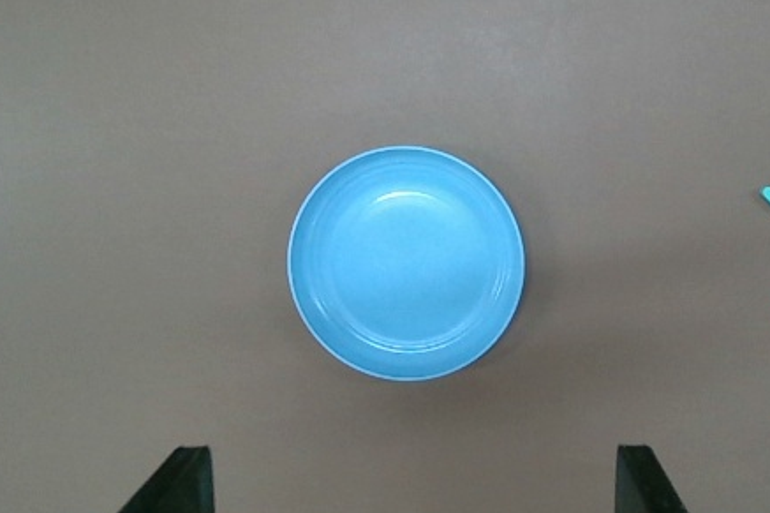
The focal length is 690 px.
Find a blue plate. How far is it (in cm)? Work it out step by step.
Position in the image: (406, 238)
Endpoints: (289, 263), (524, 263)
Span in the image = 524 - 289 = 235 px
Actual span: about 19.6 cm
Depth = focal length * actual span / span in the image = 690 * 19.6 / 235 = 57.5 cm
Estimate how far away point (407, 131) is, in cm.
58.3
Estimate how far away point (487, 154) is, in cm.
58.1
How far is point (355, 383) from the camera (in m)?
0.601
